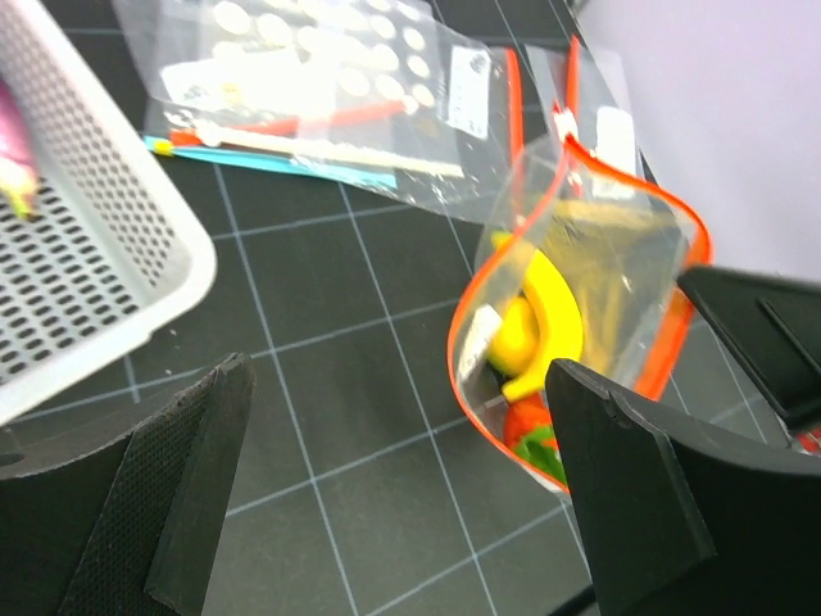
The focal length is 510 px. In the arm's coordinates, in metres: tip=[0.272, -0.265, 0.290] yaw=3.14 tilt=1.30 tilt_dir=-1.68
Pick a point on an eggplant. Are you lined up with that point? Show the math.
Eggplant: pixel (18, 166)
Spot straight below the gripper: (269, 466)
Gap right in the image ≈ -0.196 m
Gap up in the image ≈ 0.188 m
Image right, in the arm's axes = (cos(yaw), sin(yaw)) = (cos(3.14), sin(3.14)) = (-1.000, 0.002)
Image up, in the arm's axes = (-sin(yaw), cos(yaw)) = (-0.002, -1.000)
Move = gap right * image right + gap up * image up = -0.196 * (-1.000, 0.002) + 0.188 * (-0.002, -1.000) = (0.196, -0.188) m
Goal = tip + move = (0.272, -0.265) + (0.196, -0.188) = (0.468, -0.453) m
Distance to move = sqrt(0.196^2 + (-0.188)^2) = 0.272 m
Lined up (within 0.02 m)? 0.272 >= 0.02, so no
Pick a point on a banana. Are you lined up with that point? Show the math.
Banana: pixel (552, 300)
Spot straight below the gripper: (269, 466)
Gap right in the image ≈ 0.182 m
Gap up in the image ≈ 0.115 m
Image right, in the arm's axes = (cos(yaw), sin(yaw)) = (cos(3.14), sin(3.14)) = (-1.000, 0.002)
Image up, in the arm's axes = (-sin(yaw), cos(yaw)) = (-0.002, -1.000)
Move = gap right * image right + gap up * image up = 0.182 * (-1.000, 0.002) + 0.115 * (-0.002, -1.000) = (-0.182, -0.115) m
Goal = tip + move = (0.272, -0.265) + (-0.182, -0.115) = (0.090, -0.380) m
Distance to move = sqrt((-0.182)^2 + (-0.115)^2) = 0.215 m
Lined up (within 0.02 m)? 0.215 >= 0.02, so no
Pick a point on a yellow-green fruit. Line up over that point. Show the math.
Yellow-green fruit: pixel (515, 345)
Spot straight below the gripper: (269, 466)
Gap right in the image ≈ 0.178 m
Gap up in the image ≈ 0.094 m
Image right, in the arm's axes = (cos(yaw), sin(yaw)) = (cos(3.14), sin(3.14)) = (-1.000, 0.002)
Image up, in the arm's axes = (-sin(yaw), cos(yaw)) = (-0.002, -1.000)
Move = gap right * image right + gap up * image up = 0.178 * (-1.000, 0.002) + 0.094 * (-0.002, -1.000) = (-0.178, -0.094) m
Goal = tip + move = (0.272, -0.265) + (-0.178, -0.094) = (0.094, -0.359) m
Distance to move = sqrt((-0.178)^2 + (-0.094)^2) = 0.201 m
Lined up before moving (within 0.02 m)? 0.201 >= 0.02, so no
